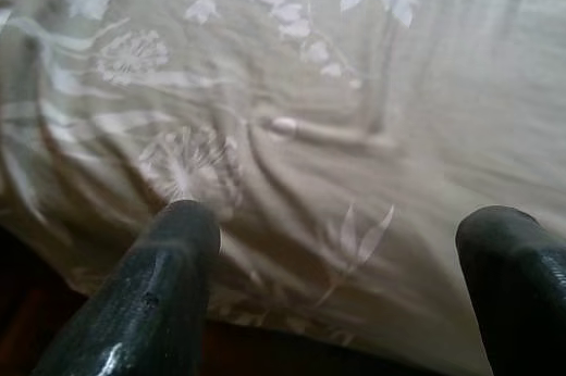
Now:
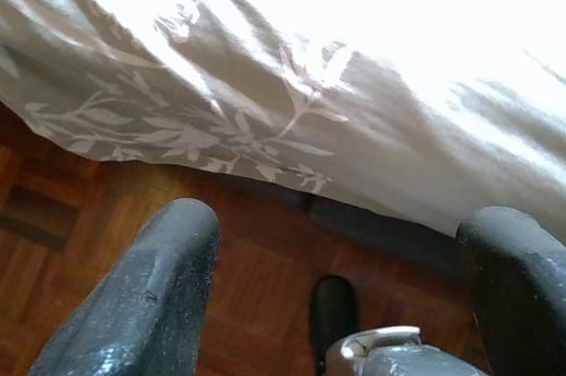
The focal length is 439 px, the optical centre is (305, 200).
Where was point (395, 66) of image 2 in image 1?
[425, 243]
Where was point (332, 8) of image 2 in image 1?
[362, 192]
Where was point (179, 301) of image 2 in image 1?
on the gripper
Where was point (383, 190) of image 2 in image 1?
[418, 355]
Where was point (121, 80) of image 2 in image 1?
hidden
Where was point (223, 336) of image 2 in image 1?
out of view
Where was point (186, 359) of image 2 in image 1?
on the gripper
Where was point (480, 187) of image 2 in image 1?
hidden
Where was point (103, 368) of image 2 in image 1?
on the gripper
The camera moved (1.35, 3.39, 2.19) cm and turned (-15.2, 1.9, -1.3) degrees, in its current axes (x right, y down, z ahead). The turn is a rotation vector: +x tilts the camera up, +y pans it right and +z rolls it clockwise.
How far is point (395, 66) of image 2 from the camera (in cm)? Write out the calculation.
Match in image 1: (425, 243)
Lens distortion: small
Without the rotation = (425, 243) rotated by (15.2, -1.9, 1.3) degrees = (411, 128)
Shift in y = 128 - 66 = 62 px
Pixels from centre = 128 - 200 = -72 px
Depth = (focal length * move down - pixels from centre * move ahead) / shift = (439 * 3.39 - (-72) * 2.19) / 62 = (1488.21 - (-157.68)) / 62 = 1645.89 / 62 = 26.5 cm
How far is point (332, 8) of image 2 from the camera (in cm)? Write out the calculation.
Match in image 1: (362, 192)
Lens distortion: small
Without the rotation = (362, 192) rotated by (15.2, -1.9, 1.3) degrees = (351, 74)
Shift in y = 74 - 8 = 66 px
Pixels from centre = 74 - 200 = -126 px
Depth = (focal length * move down - pixels from centre * move ahead) / shift = (439 * 3.39 - (-126) * 2.19) / 66 = (1488.21 - (-275.94)) / 66 = 1764.15 / 66 = 26.7 cm
